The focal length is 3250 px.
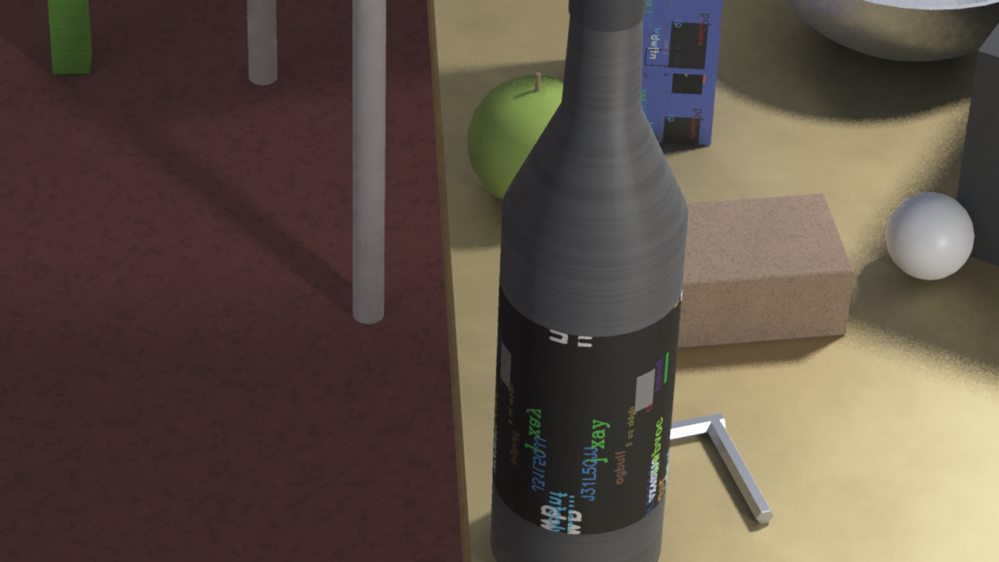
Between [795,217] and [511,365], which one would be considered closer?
[511,365]

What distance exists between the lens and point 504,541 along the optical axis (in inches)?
55.67

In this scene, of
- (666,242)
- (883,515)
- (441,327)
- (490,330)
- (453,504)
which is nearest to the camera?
(666,242)

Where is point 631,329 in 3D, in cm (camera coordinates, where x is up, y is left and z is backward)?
(-2.0, -5.3, -131.9)

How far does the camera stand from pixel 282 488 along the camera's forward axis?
2731mm

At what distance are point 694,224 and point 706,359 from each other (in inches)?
2.62

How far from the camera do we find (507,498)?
1.40 metres

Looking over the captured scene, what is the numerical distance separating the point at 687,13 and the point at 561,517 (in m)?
0.34

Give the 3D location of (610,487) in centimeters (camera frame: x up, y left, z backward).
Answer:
(-8.7, -4.7, -137.2)

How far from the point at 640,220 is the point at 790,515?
0.22 meters

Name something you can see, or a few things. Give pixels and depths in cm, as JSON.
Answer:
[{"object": "hex key", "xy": [728, 457], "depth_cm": 147.7}, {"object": "ball", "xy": [930, 235], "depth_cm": 156.4}]

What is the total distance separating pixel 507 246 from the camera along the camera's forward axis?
1319 mm

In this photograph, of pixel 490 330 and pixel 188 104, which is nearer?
pixel 490 330

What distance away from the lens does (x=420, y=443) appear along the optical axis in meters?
2.78

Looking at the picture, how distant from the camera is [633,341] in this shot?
1324 millimetres

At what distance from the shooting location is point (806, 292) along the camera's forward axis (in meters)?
1.54

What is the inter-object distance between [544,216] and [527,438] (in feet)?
0.37

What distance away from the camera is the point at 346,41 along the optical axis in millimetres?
3245
